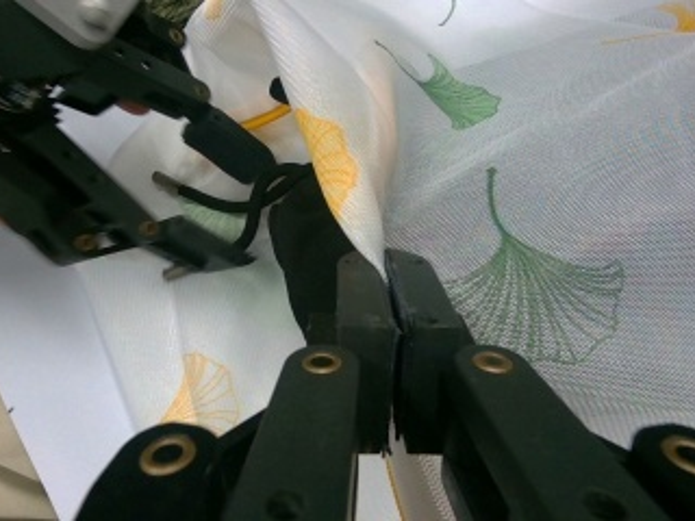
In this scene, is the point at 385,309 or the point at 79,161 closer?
the point at 385,309

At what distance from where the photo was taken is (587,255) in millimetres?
186

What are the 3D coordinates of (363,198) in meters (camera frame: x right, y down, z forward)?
(0.004, -0.016, 0.120)

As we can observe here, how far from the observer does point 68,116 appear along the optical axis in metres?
0.27

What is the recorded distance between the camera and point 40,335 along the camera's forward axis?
0.705ft

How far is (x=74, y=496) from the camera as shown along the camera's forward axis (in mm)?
185

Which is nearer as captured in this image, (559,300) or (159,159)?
(559,300)

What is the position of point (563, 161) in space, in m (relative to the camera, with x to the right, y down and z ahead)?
(0.094, -0.043, 0.207)

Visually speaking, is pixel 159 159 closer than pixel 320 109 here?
No

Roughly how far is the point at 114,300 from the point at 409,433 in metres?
0.18

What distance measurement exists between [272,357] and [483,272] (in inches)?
3.69

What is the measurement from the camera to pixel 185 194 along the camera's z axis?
235 millimetres

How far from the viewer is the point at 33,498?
256 mm

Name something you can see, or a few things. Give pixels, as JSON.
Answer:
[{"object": "sheer white mesh bag", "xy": [554, 163]}]

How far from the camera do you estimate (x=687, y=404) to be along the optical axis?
0.521ft

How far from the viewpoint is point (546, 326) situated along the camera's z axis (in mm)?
177

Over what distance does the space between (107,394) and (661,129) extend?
26.3 centimetres

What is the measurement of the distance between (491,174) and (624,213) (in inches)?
2.15
